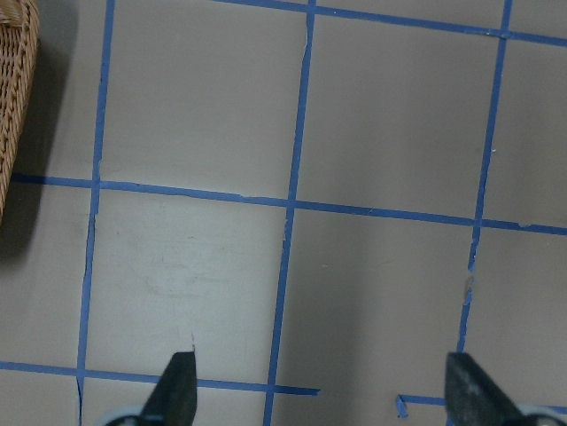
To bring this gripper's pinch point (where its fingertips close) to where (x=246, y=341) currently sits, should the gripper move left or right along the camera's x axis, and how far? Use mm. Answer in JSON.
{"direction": "left", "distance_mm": 62}

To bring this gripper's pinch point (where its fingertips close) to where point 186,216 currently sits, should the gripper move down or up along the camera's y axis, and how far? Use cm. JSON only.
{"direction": "up", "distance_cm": 5.5}

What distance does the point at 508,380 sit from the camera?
1.784ft

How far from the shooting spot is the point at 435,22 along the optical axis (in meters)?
0.511

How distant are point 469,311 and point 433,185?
17.0 centimetres

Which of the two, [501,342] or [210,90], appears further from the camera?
[501,342]

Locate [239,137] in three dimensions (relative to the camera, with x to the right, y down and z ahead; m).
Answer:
(-0.057, -0.096, 0.509)

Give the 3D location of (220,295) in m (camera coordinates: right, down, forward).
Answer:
(-0.083, 0.103, 0.520)

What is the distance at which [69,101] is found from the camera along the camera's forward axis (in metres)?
0.497

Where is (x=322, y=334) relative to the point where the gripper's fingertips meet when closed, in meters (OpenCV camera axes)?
(0.034, 0.096, 0.368)

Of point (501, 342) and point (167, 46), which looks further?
point (501, 342)

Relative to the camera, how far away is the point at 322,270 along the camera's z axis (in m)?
0.524

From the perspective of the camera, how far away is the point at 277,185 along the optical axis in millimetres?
514

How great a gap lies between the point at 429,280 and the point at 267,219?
22.2 centimetres

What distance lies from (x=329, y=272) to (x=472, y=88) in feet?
0.965

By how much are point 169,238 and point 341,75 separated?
0.294 metres

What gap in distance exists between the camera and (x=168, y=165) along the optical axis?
507mm

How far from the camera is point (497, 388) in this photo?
11.9cm

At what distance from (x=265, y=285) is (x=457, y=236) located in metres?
0.255

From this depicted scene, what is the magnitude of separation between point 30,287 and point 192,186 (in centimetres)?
23.7

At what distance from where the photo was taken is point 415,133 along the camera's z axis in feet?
1.700

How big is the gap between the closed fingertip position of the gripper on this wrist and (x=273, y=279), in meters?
0.363

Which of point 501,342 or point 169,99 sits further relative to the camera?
point 501,342

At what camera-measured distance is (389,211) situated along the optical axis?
523 mm

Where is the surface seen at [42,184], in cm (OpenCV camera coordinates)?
(-29.7, -3.7, 50.1)
